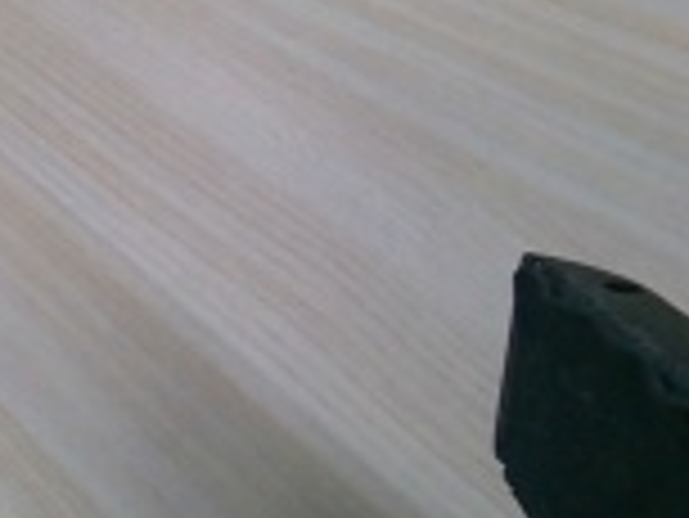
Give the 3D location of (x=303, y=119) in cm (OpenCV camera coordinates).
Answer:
(-0.8, -2.4, 17.4)

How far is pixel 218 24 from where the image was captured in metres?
0.18

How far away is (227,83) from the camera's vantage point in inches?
7.03

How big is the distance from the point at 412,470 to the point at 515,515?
0.01 metres

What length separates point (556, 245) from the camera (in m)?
0.16

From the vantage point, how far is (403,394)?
15.0cm

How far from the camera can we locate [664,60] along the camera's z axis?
0.17m

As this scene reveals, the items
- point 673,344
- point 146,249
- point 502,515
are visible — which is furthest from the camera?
point 146,249

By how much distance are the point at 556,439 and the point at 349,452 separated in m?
0.06

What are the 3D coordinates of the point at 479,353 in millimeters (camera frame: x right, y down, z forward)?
(19, 14, 153)

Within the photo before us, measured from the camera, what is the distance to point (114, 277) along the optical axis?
0.532ft

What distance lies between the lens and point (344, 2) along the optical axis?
0.606ft

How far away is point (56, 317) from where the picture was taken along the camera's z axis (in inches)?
6.29

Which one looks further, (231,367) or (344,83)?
(344,83)

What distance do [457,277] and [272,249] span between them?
2.9 cm

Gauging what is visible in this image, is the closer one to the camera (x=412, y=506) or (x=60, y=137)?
(x=412, y=506)

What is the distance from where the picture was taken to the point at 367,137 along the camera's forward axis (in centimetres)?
17.1

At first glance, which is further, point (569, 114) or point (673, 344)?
point (569, 114)

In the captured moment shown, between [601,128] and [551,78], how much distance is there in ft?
0.04

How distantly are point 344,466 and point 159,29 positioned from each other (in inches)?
3.60

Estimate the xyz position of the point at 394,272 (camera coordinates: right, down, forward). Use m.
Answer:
(0.007, 0.002, 0.159)

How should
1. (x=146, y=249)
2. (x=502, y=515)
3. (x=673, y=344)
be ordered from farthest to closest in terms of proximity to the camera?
1. (x=146, y=249)
2. (x=502, y=515)
3. (x=673, y=344)
